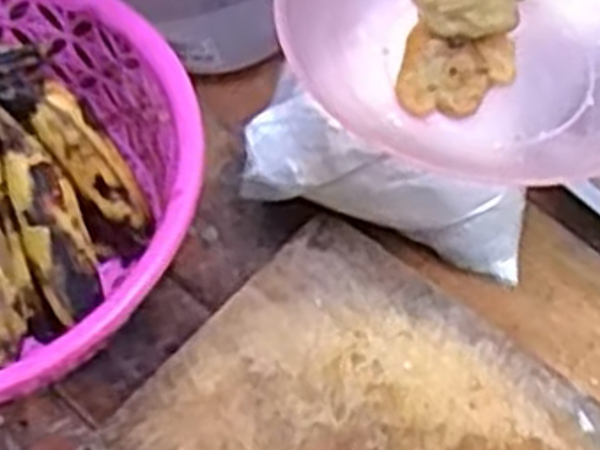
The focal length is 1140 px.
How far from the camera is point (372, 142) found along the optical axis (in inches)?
22.74

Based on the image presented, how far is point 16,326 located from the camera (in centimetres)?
59.4

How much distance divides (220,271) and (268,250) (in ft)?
0.093

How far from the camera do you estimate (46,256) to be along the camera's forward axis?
0.602m

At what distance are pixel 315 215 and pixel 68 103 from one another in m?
0.135

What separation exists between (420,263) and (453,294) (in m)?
0.027

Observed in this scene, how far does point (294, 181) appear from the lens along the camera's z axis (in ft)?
1.951

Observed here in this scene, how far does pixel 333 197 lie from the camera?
60.9 centimetres

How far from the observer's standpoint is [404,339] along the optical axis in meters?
0.597

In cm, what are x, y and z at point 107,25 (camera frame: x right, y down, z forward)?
(-9.9, -10.5, 64.4)

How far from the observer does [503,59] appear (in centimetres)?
58.8

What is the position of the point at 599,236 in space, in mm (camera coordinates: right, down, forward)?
(166, 6, 622)

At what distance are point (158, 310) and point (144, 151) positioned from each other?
9.7 centimetres

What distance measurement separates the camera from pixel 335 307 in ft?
2.009

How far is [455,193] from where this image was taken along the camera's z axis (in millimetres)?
588

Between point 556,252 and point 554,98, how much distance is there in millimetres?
89

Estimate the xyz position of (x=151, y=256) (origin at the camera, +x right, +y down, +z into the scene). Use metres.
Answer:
(-0.068, 0.015, 0.559)

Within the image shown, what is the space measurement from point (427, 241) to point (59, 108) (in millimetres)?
197
